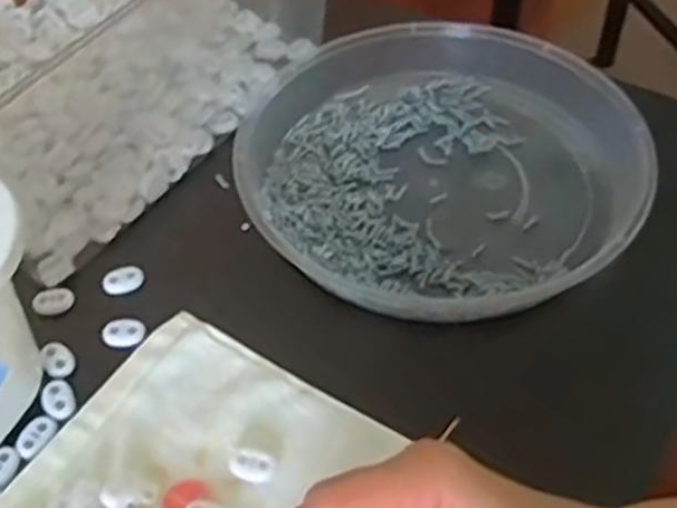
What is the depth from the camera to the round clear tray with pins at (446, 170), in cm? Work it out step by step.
Edges: (233, 170), (657, 170)
Physical size across the line of sight ~ 25.2 cm
Apparent size = 657 - 233 = 424 px
Focal length ~ 840 px
Depth = focal length * physical size / apparent size = 840 * 25.2 / 424 = 49.9 cm
